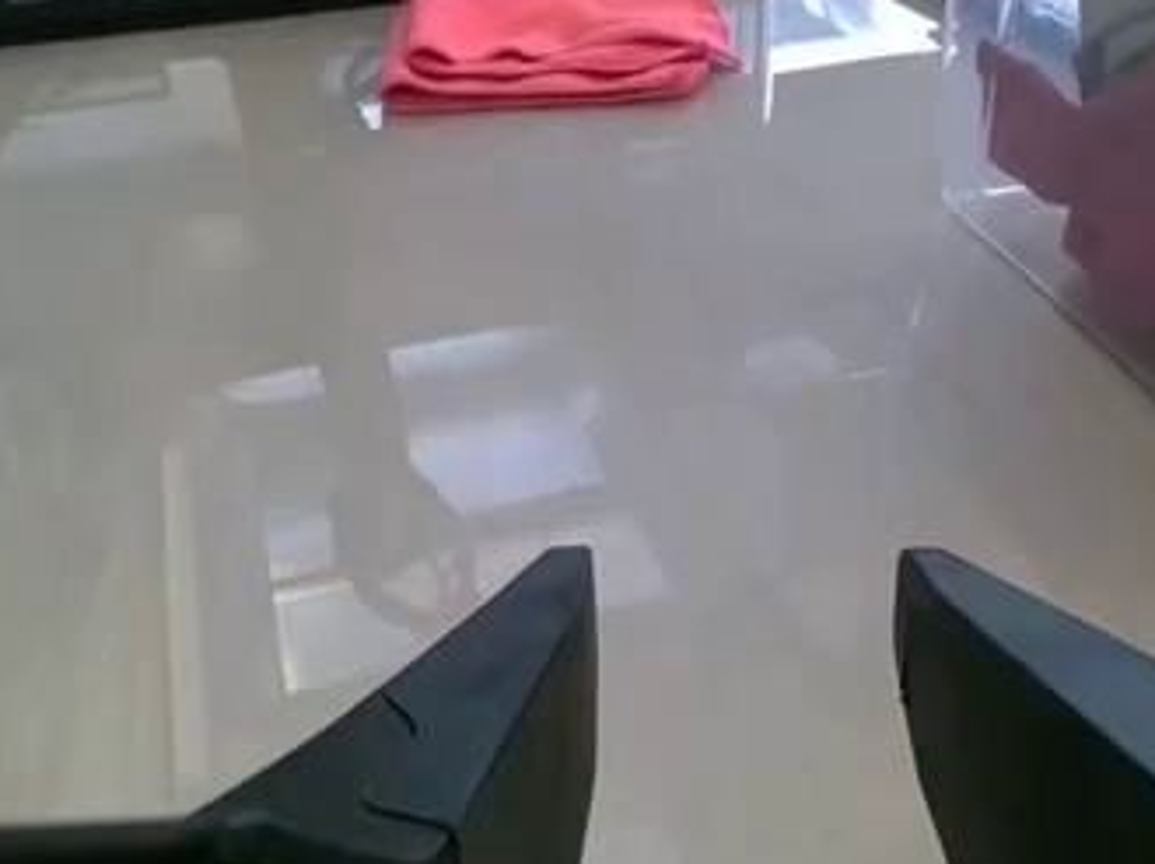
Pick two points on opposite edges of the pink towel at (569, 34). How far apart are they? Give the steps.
True size ≈ 16.4 cm
Endpoints: (389, 52), (724, 20)
Apparent size = √((724 - 389)² + (52 - 20)²) = 337 px
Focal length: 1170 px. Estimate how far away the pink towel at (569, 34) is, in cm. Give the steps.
Distance from the camera = focal length · true size / apparent size = 1170 · 16.4 / 337 = 56.9 cm
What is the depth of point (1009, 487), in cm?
30.3
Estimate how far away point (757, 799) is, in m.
0.226
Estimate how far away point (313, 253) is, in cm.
40.5
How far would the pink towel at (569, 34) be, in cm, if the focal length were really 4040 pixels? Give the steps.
Distance from the camera = focal length · true size / apparent size = 4040 · 16.4 / 337 = 196.6 cm
